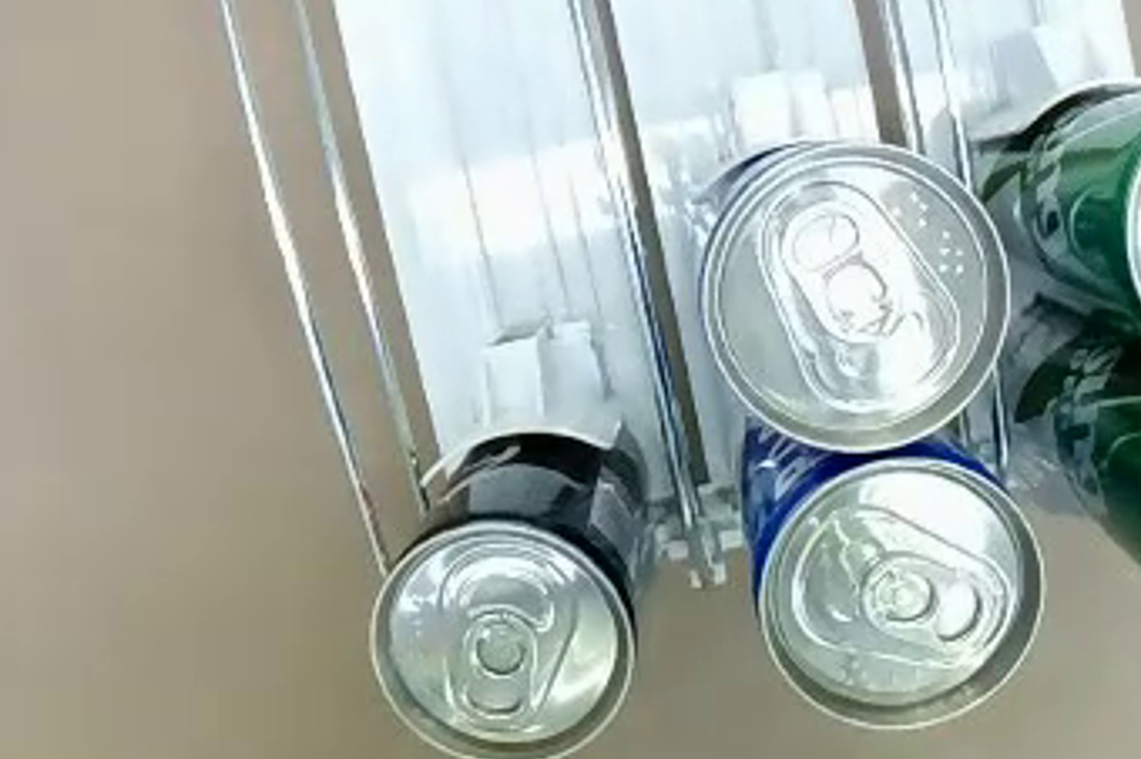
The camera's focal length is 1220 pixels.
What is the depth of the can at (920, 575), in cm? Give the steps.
Real size ≈ 5.2 cm
Edges: (753, 575), (1042, 575)
Apparent size = 1042 - 753 = 289 px
Distance from the camera = focal length * real size / apparent size = 1220 * 5.2 / 289 = 22.0 cm
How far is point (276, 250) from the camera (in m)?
0.332
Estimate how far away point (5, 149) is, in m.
0.322
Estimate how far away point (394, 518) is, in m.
0.358
